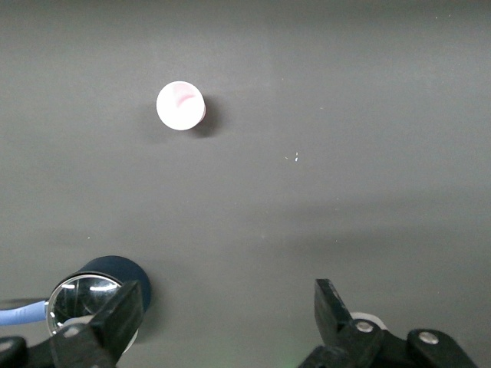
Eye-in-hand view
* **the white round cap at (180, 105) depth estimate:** 49.0 centimeters.
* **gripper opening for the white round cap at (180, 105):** 7.8 centimeters.
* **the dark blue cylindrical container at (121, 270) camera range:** 57.1 centimeters.
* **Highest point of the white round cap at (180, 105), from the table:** 7.9 centimeters.
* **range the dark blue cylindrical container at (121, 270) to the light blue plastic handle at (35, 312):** 17.4 centimeters.
